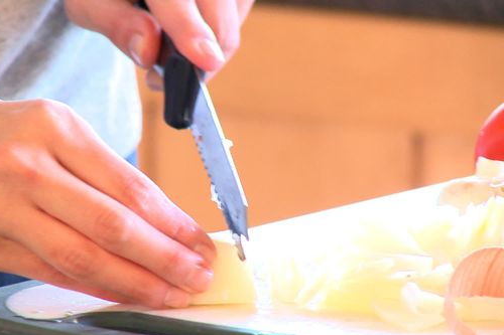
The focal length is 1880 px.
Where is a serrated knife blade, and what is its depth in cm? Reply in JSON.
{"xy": [221, 167], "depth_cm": 84.4}
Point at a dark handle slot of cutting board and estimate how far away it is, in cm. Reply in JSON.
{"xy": [198, 332], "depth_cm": 79.7}
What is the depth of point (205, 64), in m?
0.84
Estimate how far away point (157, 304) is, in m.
0.81
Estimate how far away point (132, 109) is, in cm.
110.1
